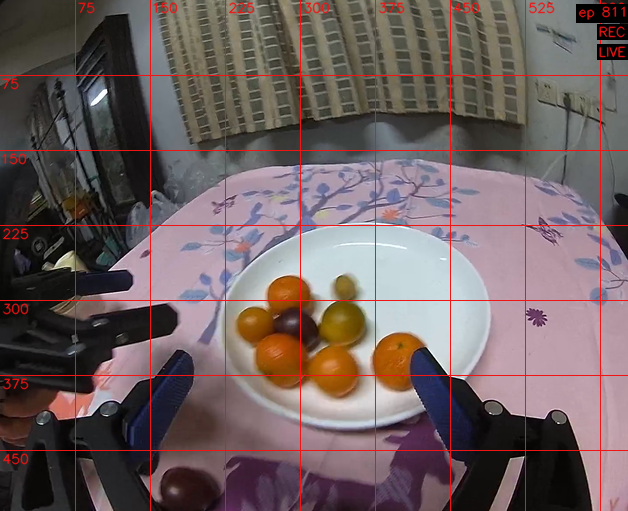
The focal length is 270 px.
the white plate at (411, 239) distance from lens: 12 inches
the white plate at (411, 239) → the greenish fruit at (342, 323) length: 6 inches
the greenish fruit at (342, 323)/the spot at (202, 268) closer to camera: the greenish fruit at (342, 323)
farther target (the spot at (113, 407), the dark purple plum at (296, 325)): the dark purple plum at (296, 325)
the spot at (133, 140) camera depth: 47 inches
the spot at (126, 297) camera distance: 14 inches
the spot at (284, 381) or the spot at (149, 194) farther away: the spot at (149, 194)
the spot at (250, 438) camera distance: 7 inches
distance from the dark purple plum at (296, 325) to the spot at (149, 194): 62 inches
